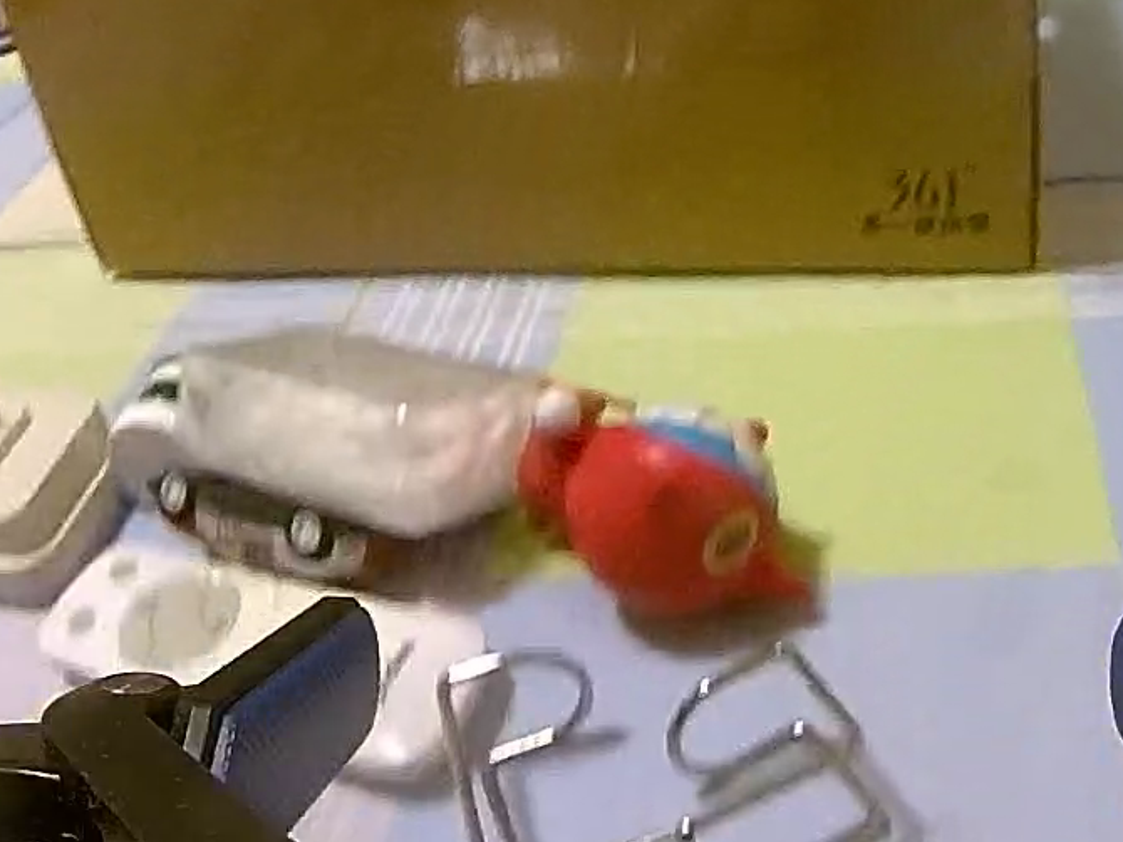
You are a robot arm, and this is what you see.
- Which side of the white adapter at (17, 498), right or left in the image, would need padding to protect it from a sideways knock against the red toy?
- Right
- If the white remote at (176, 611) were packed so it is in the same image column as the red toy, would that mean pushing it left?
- No
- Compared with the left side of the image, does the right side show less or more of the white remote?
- Less
